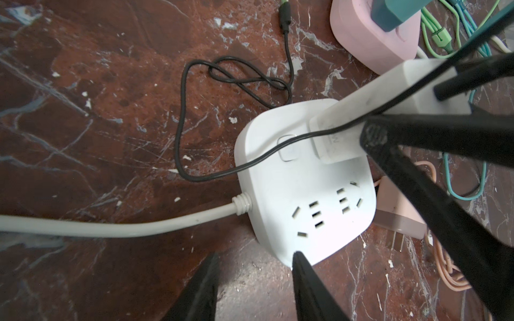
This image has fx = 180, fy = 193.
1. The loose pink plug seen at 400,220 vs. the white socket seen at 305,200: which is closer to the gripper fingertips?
white socket
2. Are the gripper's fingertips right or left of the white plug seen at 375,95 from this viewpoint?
left
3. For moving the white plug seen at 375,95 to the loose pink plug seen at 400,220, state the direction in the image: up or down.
down
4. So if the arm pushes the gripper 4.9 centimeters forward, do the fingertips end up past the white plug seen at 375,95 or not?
yes
